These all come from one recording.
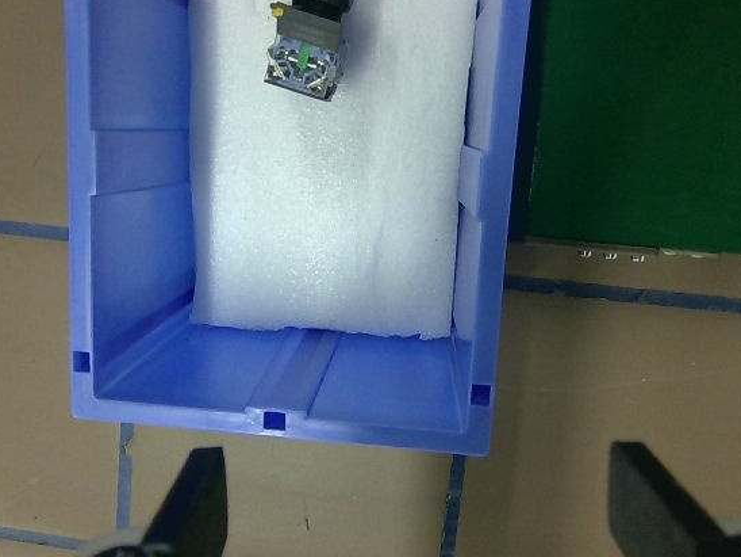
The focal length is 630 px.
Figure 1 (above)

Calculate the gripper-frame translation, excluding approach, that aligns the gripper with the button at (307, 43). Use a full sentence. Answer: The move is 4.2 centimeters to the left and 13.6 centimeters up.
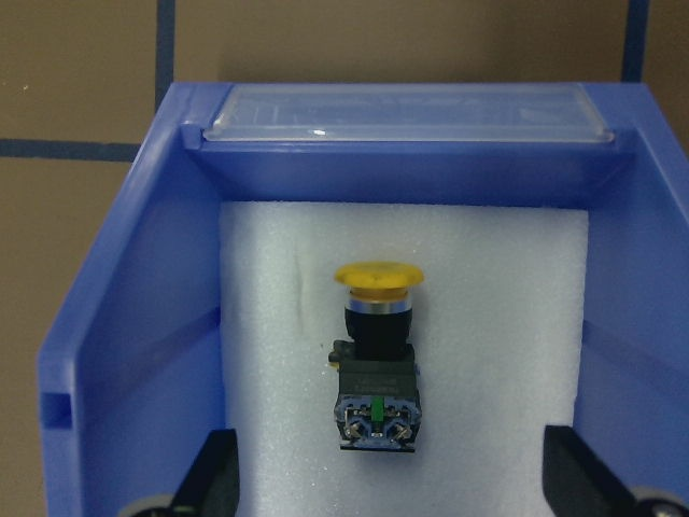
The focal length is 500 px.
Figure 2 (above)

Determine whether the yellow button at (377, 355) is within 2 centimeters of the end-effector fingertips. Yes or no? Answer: no
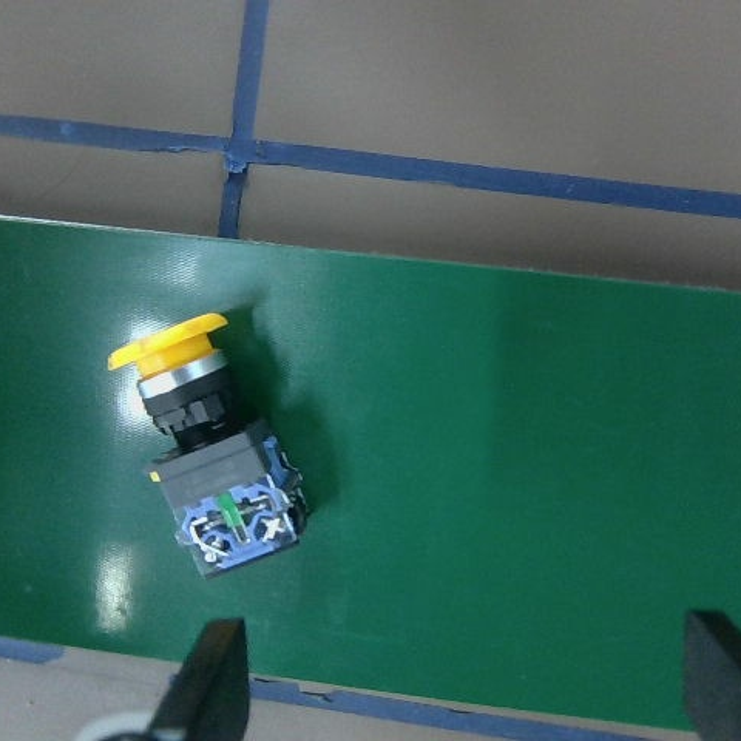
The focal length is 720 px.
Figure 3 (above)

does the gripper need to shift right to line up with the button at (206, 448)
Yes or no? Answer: no
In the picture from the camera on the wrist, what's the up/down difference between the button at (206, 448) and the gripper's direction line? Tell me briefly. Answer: Roughly 2.5 centimeters up.
